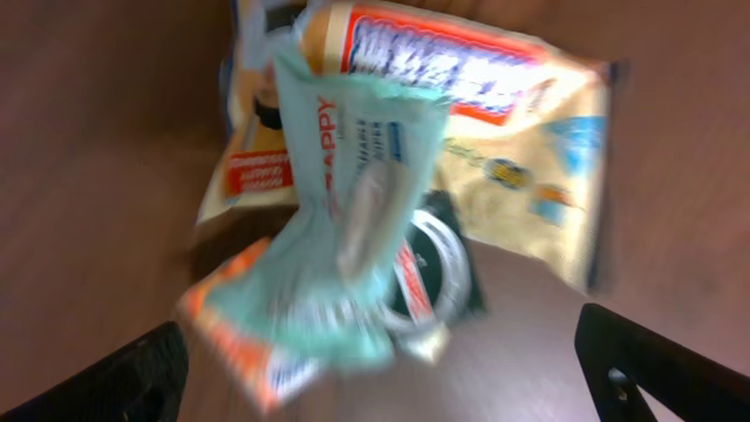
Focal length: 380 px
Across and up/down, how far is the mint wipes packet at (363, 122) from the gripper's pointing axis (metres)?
0.003 m left, 0.042 m up
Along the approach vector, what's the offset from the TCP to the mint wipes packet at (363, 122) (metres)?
about 0.067 m
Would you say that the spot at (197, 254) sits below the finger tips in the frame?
no
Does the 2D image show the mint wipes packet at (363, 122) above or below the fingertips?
above
